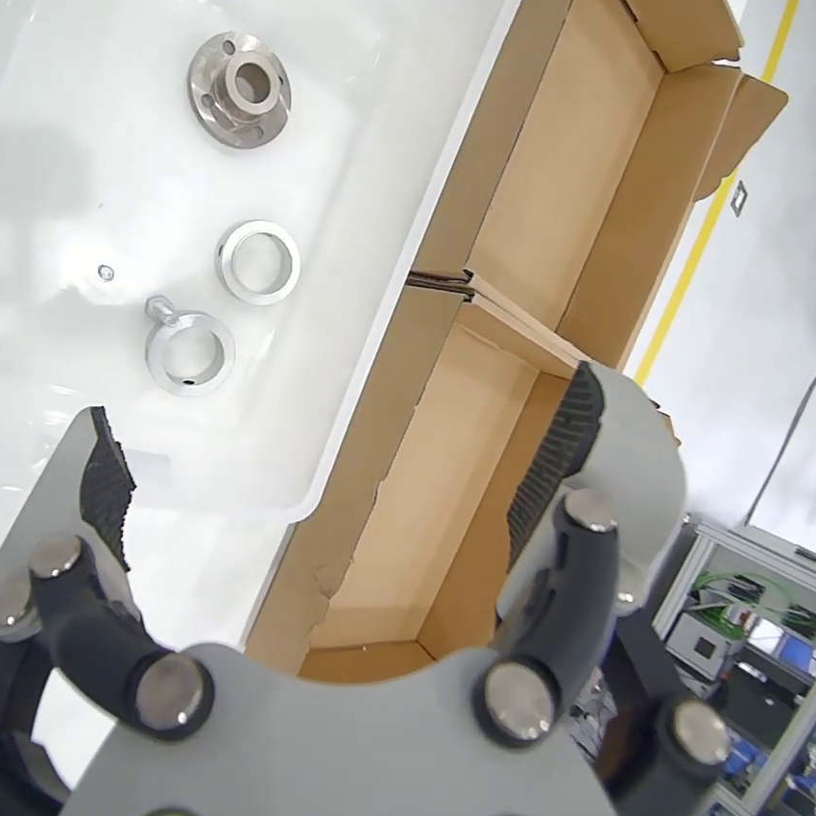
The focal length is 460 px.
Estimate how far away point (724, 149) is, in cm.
48.9
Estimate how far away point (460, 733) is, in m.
0.053
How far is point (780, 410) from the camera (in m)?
2.669
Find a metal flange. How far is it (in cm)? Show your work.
Position in the image: (240, 88)
Endpoints: (192, 106), (285, 75)
Apparent span = sqrt((285 - 192)**2 + (106 - 75)**2) = 98 px
Physical span ~ 5.2 cm
Distance = focal length * physical span / apparent span = 460 * 5.2 / 98 = 24.4 cm
